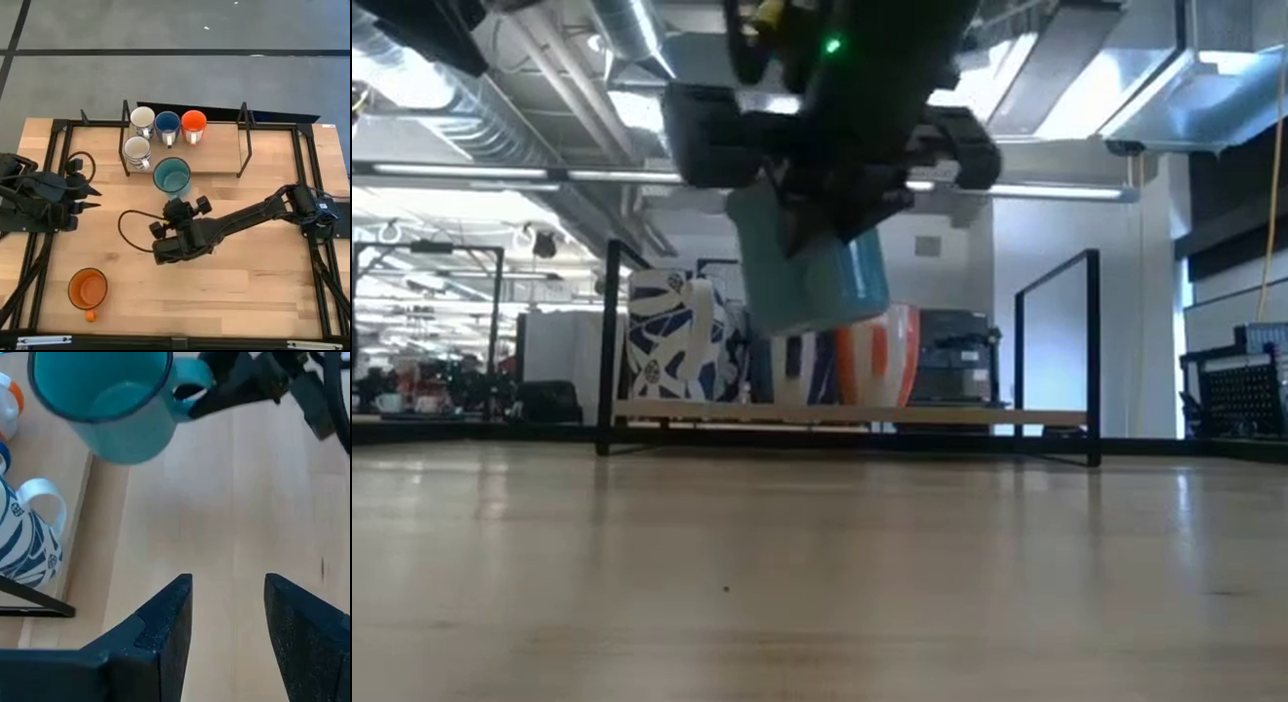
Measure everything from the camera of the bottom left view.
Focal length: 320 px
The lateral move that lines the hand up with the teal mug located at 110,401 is 87 mm left.
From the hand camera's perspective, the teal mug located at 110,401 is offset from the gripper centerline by 68 mm up.
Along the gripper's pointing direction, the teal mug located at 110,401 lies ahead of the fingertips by 198 mm.
